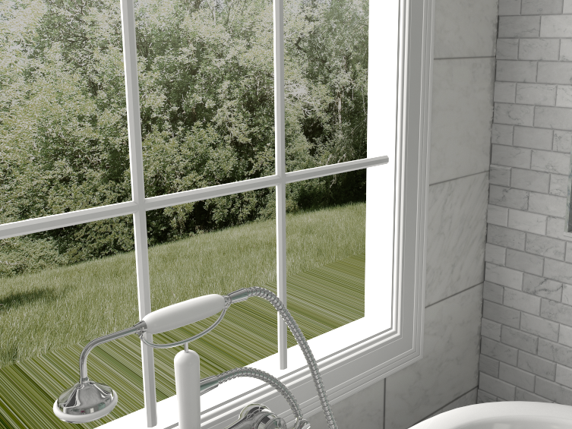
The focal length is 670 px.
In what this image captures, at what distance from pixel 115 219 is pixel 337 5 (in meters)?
3.93

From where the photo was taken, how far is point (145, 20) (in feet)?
22.3

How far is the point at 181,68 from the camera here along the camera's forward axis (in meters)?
7.19

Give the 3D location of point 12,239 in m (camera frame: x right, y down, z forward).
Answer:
(-2.54, 0.23, 6.37)

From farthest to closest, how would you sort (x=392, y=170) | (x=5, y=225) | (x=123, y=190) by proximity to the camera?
(x=123, y=190) → (x=392, y=170) → (x=5, y=225)

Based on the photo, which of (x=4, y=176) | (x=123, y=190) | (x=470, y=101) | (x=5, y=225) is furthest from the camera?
(x=123, y=190)

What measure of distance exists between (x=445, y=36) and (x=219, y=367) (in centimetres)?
509

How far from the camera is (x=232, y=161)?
25.8 ft

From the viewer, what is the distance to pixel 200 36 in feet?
23.8

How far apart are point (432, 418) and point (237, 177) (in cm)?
632

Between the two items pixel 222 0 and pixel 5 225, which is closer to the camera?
pixel 5 225

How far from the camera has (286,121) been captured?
27.2ft

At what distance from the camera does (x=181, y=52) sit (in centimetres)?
714

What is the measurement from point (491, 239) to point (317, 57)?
21.5ft

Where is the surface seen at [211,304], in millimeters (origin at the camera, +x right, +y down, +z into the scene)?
(-141, 170, 1295)

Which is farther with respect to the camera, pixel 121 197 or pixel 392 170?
pixel 121 197

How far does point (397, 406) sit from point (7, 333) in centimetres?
538

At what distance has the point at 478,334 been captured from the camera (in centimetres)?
231

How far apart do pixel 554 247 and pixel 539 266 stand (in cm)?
8

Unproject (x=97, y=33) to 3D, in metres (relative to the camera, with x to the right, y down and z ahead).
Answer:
(-1.82, -1.76, 6.50)

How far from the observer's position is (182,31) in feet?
23.3

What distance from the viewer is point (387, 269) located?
1953mm

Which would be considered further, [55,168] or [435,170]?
[55,168]
